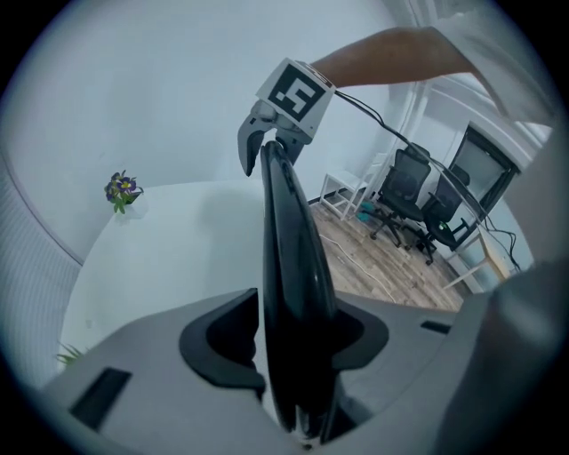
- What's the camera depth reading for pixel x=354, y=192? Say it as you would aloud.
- One hundred thirty centimetres.
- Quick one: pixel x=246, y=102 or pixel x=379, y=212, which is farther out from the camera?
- Pixel x=379, y=212.
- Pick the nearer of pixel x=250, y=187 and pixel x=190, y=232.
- Pixel x=190, y=232.
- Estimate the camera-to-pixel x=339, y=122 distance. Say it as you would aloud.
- One hundred five centimetres.
